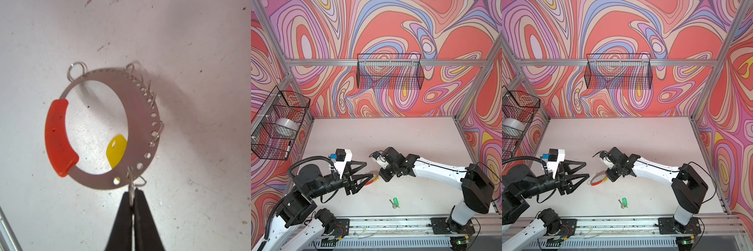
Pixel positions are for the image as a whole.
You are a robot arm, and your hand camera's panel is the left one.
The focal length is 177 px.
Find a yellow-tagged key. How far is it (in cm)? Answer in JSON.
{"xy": [116, 150], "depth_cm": 18.8}
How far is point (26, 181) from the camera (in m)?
0.21
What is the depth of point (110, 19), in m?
0.20
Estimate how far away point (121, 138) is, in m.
0.19
